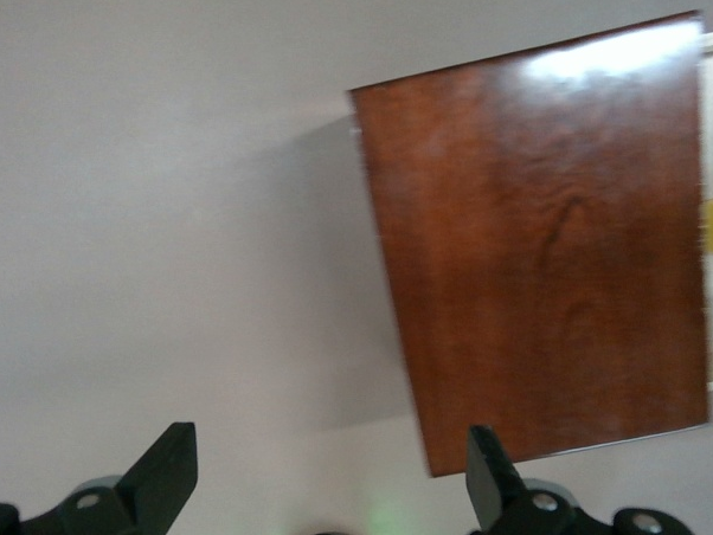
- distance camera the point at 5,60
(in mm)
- 543 mm.
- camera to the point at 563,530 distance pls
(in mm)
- 94 mm.
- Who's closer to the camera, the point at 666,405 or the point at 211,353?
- The point at 666,405.
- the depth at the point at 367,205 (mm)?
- 575 mm.
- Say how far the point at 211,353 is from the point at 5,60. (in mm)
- 427 mm.
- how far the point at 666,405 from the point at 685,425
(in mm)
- 28 mm.
